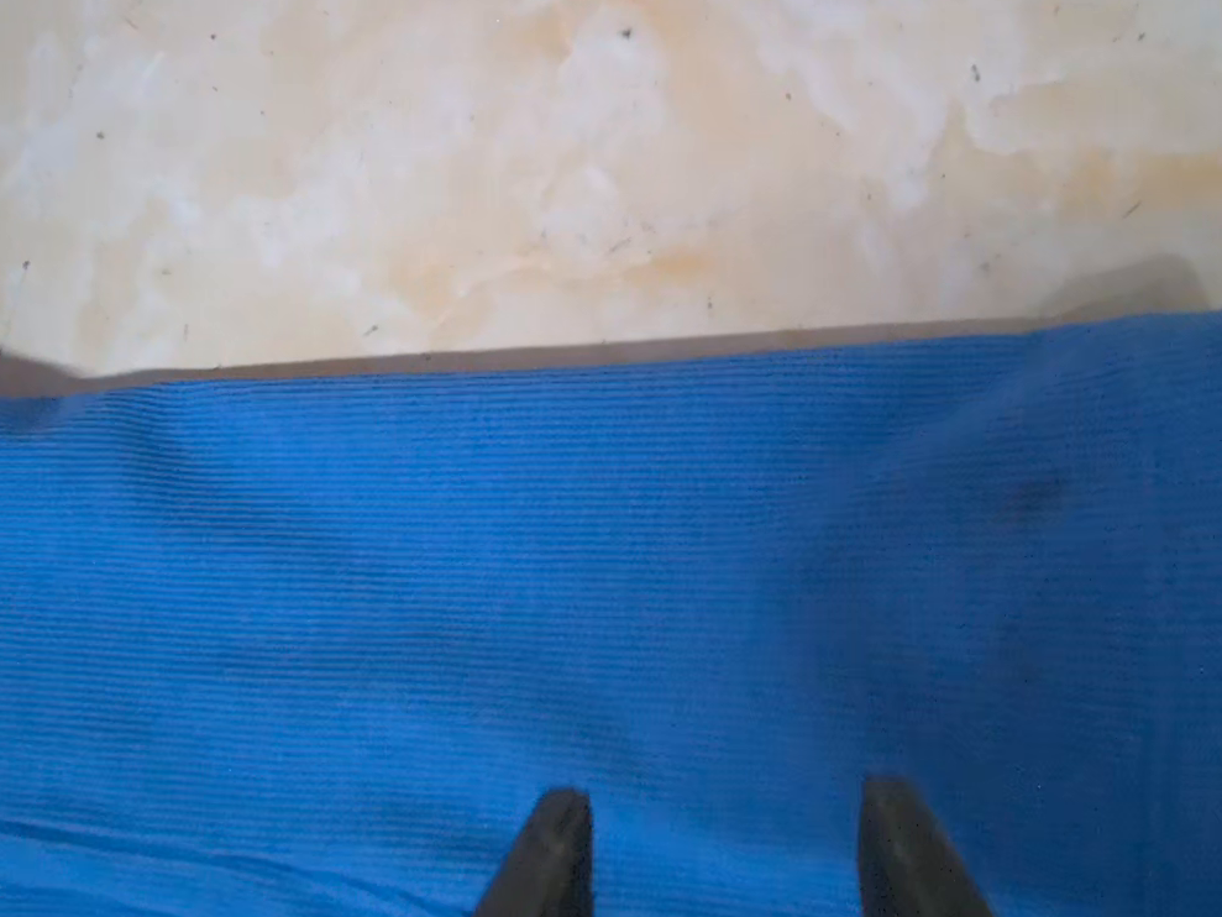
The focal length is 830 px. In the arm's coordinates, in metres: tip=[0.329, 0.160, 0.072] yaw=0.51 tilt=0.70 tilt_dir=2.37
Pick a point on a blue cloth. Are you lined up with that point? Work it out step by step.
Blue cloth: pixel (53, 728)
Going straight down, the gripper lands at: (779, 754)
Gap right in the picture ≈ -0.142 m
Gap up in the picture ≈ 0.000 m
Picture right, in the arm's axes = (cos(yaw), sin(yaw)) = (cos(0.51), sin(0.51)) = (0.873, 0.488)
Picture up, in the arm's axes = (-sin(yaw), cos(yaw)) = (-0.488, 0.873)
Move = gap right × picture right + gap up × picture up = -0.142 × (0.873, 0.488) + 0.000 × (-0.488, 0.873) = (-0.124, -0.069) m
Target = tip + move = (0.329, 0.160) + (-0.124, -0.069) = (0.205, 0.091) m
Distance to move = √((-0.124)² + (-0.069)²) = 0.142 m
Lined up (within 0.02 m)? 0.142 ≥ 0.02, so no
